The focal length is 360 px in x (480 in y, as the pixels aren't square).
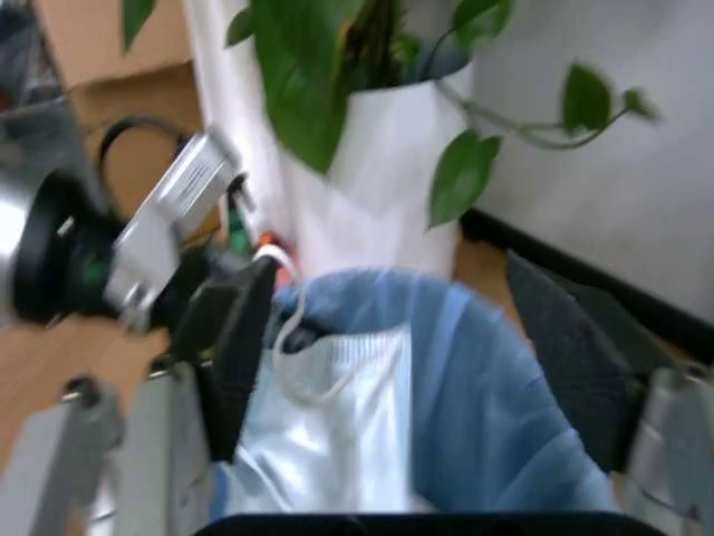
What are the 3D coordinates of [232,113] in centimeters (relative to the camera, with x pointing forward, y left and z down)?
(86.9, 29.6, -28.8)

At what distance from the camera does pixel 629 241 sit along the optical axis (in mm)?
732

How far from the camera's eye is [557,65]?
753 millimetres

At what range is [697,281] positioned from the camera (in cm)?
65.9

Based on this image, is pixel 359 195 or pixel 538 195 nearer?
pixel 359 195

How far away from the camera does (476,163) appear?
413 mm

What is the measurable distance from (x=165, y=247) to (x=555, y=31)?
32.52 inches

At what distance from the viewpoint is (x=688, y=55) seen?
59.1cm

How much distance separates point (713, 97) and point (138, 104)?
118.7 centimetres

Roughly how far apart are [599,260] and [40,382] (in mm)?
1255

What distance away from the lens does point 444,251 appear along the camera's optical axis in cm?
69.6

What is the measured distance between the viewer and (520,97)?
2.724 ft

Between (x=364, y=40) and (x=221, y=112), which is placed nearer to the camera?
(x=364, y=40)

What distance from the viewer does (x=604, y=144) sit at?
0.72 meters

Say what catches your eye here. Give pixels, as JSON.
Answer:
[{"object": "pale-blue face mask", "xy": [325, 413]}]

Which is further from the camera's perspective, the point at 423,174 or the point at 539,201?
the point at 539,201

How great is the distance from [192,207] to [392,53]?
0.44 metres

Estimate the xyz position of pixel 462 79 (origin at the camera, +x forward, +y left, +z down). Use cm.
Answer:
(53.0, -15.9, -21.3)
